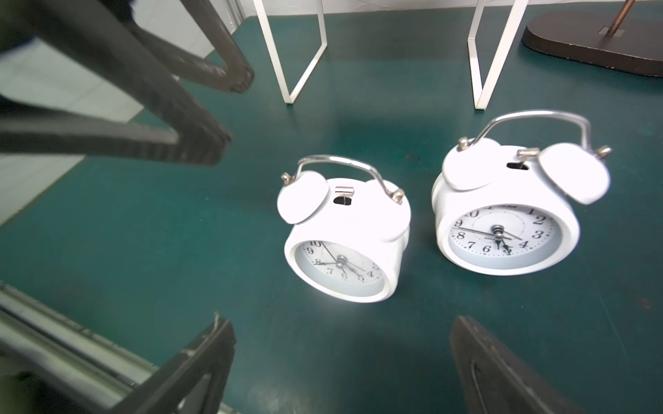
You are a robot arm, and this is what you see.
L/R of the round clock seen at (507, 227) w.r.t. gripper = Right
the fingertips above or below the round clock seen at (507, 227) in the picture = Below
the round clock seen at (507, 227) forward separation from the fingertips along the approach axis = 7.8 cm
